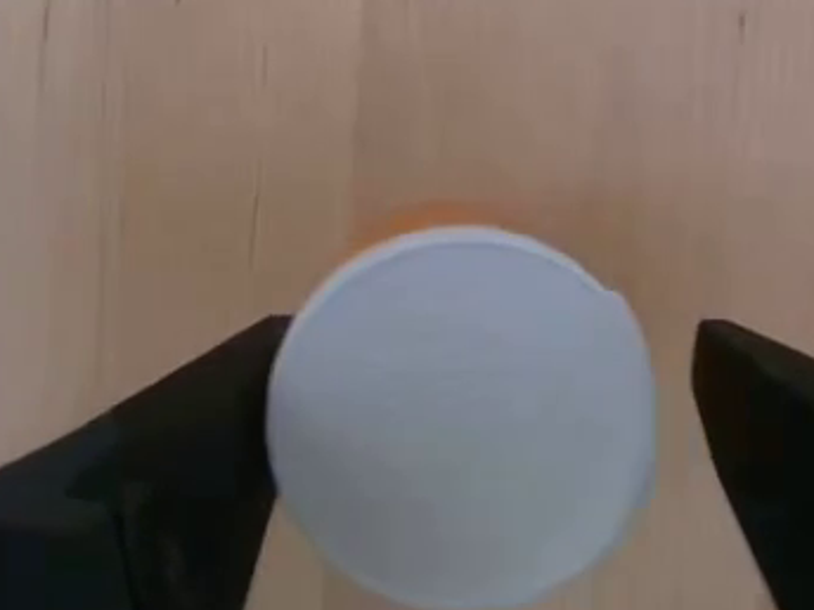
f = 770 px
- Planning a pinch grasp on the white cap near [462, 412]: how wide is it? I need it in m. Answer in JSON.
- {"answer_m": 0.044}
